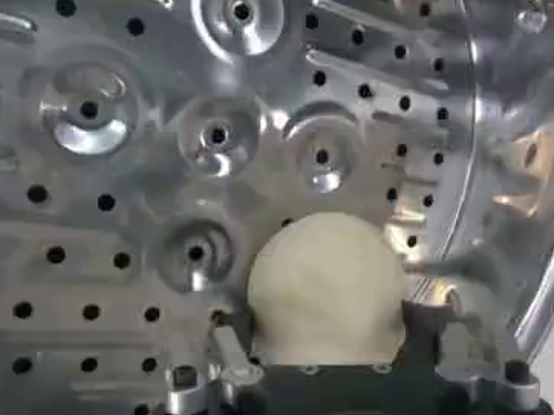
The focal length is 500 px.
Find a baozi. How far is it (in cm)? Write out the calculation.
Location: (326, 284)
Edge pixels: (247, 289), (404, 289)
Size in pixels = 404 - 247 = 157 px
Actual size ≈ 6.7 cm
Distance = focal length × actual size / size in pixels = 500 × 6.7 / 157 = 21.3 cm
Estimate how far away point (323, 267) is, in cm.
20.4
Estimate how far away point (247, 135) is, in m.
0.21
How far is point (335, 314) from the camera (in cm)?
19.9
